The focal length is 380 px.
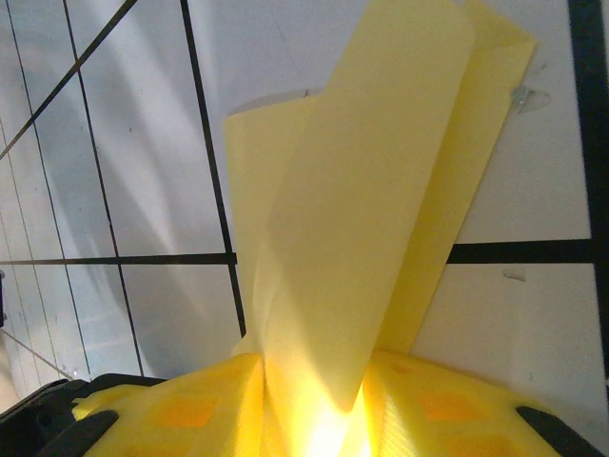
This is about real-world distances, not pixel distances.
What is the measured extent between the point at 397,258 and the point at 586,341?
3.5 cm

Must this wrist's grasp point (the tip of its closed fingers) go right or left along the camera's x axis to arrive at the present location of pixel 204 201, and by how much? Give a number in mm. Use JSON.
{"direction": "left", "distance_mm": 37}

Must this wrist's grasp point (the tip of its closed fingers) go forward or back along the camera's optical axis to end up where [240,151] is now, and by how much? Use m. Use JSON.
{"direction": "forward", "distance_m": 0.020}

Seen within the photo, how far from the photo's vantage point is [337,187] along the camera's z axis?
8.3cm

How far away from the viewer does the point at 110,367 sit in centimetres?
23.5

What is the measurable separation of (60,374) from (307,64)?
1.224 feet

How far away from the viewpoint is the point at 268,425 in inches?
3.98

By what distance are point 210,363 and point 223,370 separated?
0.242ft

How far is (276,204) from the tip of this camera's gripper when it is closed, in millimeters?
43

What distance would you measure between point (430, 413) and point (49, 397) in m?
0.15

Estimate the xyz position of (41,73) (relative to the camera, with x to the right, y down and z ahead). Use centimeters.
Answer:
(-16.0, -9.6, 22.6)

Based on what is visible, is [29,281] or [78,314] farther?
[29,281]

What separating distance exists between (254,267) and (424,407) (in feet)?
0.22

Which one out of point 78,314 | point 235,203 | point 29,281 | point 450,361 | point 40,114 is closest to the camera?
point 450,361

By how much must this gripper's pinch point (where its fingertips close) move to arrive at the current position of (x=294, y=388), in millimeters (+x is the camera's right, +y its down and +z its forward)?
(-5, 5, 2)

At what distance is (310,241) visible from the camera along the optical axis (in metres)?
0.09

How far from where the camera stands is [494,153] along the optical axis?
2.62 inches

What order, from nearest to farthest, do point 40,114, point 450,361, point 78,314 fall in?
point 450,361, point 40,114, point 78,314

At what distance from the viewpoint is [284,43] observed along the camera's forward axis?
0.09m

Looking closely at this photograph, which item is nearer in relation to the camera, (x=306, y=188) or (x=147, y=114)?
(x=306, y=188)

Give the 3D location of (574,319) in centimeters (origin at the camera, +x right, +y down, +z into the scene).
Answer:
(4.6, 1.5, 6.3)

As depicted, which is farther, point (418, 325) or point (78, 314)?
point (78, 314)

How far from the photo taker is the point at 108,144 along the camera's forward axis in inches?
6.96

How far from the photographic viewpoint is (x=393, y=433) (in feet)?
0.21

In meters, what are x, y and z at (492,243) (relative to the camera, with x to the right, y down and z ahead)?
(0.035, 0.002, 0.069)

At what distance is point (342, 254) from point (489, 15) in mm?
52

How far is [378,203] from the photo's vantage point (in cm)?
7.8
